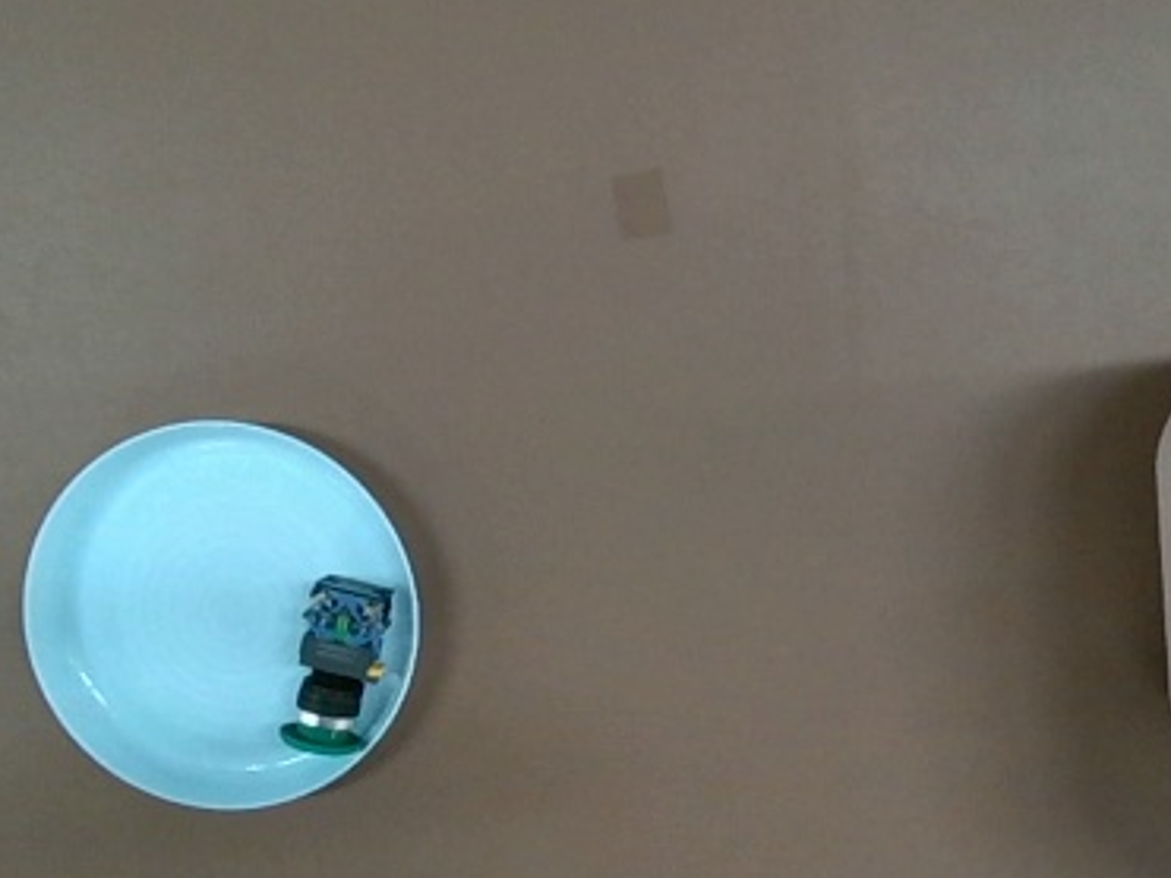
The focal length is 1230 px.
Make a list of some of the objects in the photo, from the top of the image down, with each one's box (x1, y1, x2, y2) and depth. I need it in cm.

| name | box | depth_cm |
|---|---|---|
| light blue plate | [22, 420, 420, 809] | 58.4 |
| small toy figure | [281, 575, 395, 755] | 56.0 |

